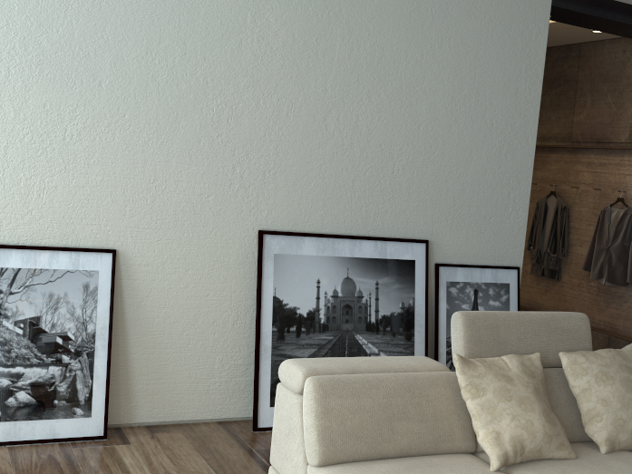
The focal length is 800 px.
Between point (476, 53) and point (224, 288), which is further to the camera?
point (476, 53)

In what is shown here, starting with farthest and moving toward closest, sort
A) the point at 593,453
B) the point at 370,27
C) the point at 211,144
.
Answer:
the point at 370,27, the point at 211,144, the point at 593,453

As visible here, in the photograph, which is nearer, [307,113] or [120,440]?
[120,440]

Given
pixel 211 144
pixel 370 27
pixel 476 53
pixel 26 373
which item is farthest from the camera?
pixel 476 53

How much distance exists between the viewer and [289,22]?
4660 mm

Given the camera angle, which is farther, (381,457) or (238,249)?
(238,249)

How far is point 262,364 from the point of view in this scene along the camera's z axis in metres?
4.68

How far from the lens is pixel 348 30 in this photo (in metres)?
4.83

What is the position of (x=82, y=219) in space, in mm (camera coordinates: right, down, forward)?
(-1235, -93, 4302)

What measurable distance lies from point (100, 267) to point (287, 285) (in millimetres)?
1086

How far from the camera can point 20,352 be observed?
4.14 meters

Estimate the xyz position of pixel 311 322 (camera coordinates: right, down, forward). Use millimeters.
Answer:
(-26, 508, 4832)

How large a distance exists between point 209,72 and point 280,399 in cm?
196

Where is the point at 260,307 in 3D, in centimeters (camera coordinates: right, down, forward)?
(-32, 41, 469)

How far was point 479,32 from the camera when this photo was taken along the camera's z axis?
17.2 feet

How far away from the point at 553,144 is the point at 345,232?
3785 millimetres

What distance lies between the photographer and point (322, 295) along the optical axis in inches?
192

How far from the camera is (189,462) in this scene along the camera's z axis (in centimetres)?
409

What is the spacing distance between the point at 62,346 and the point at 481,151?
9.51 ft

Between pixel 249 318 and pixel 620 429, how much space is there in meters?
2.14

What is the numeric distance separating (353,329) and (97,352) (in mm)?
1524

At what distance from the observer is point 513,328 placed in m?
3.74

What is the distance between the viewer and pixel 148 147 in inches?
173
